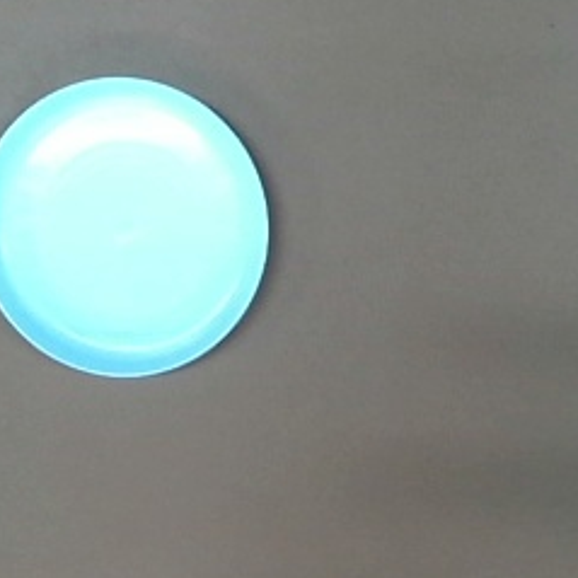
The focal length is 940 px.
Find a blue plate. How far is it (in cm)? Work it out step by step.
Location: (122, 226)
Opposite edges: (122, 78), (122, 378)
Apparent span = 378 - 78 = 300 px
Physical span ≈ 18.6 cm
Distance from the camera = focal length * physical span / apparent span = 940 * 18.6 / 300 = 58.3 cm
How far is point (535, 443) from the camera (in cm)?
61.6
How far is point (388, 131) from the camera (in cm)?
58.3
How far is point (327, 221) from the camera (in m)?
0.60
